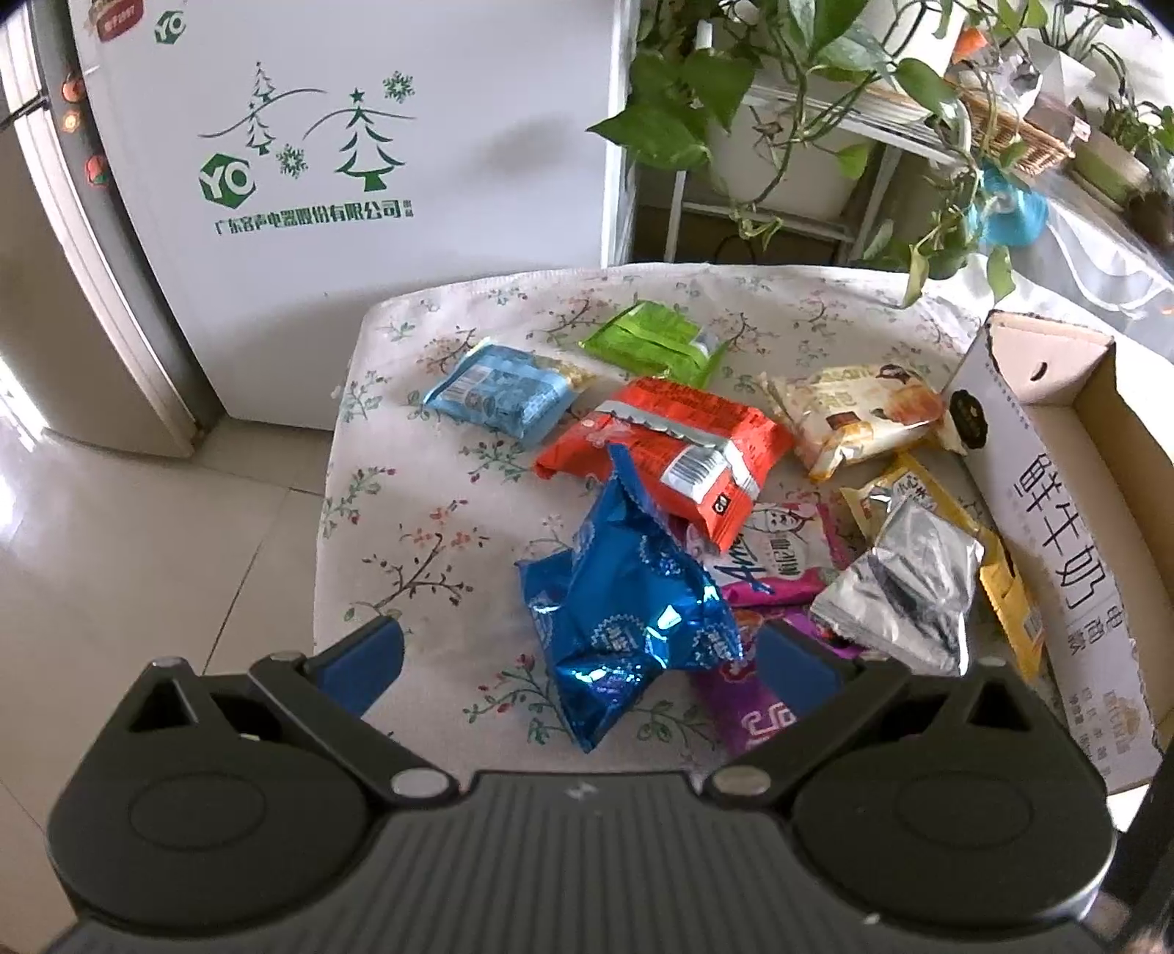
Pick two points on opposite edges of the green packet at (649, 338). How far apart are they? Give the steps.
True span ~ 7.5 cm
Opposite edges: (608, 321), (715, 367)
Span in pixels = sqrt((715 - 608)**2 + (367 - 321)**2) = 116 px
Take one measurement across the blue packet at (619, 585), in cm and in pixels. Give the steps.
True span ~ 6.1 cm
Opposite edges: (539, 634), (682, 547)
Span in pixels = sqrt((682 - 539)**2 + (634 - 547)**2) = 167 px
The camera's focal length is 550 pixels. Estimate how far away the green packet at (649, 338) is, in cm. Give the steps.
Distance from the camera = focal length * true span / span in pixels = 550 * 7.5 / 116 = 35.6 cm
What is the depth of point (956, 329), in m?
0.398
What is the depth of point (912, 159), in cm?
41.8
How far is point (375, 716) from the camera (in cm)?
20.6
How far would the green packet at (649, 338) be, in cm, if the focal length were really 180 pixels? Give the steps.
Distance from the camera = focal length * true span / span in pixels = 180 * 7.5 / 116 = 11.6 cm
